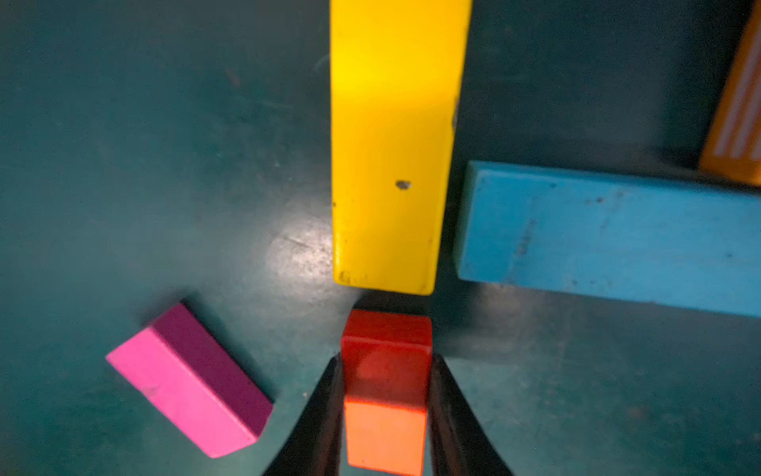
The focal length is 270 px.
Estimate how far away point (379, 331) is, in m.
0.089
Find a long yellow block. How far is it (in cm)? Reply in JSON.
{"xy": [392, 144], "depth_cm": 6.8}
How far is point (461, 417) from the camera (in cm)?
6.8
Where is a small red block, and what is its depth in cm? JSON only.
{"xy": [387, 371], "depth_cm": 8.8}
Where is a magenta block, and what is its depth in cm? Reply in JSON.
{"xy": [185, 384], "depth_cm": 10.2}
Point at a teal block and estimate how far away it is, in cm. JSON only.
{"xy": [609, 238], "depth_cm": 6.9}
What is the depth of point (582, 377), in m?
0.101
